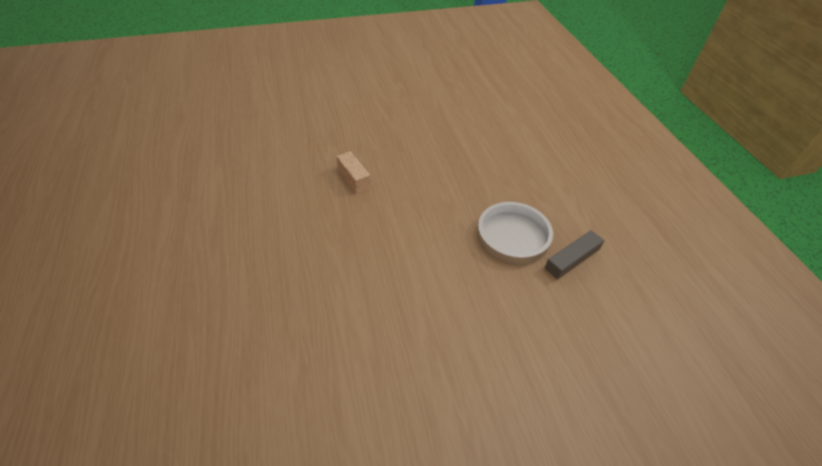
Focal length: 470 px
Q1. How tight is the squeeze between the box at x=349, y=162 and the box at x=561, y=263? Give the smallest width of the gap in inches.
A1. 9.8

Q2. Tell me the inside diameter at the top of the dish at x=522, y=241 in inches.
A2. 3.2

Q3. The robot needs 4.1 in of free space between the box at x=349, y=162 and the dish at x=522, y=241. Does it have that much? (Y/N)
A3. Y

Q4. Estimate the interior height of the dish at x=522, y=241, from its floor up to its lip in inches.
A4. 0.5

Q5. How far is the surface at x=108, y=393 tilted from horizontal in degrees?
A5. 0

